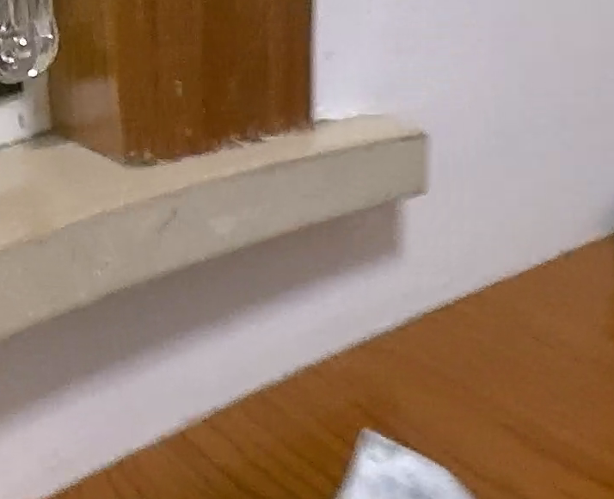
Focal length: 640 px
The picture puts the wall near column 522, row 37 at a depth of 343 millimetres.
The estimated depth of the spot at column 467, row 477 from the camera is 236 millimetres.
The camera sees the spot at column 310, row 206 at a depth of 238 millimetres.
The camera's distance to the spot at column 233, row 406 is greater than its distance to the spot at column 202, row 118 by 61 millimetres.
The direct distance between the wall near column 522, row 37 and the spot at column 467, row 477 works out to 246 millimetres.
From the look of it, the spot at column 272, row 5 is 227 millimetres from the camera.
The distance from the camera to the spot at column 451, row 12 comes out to 305 millimetres.
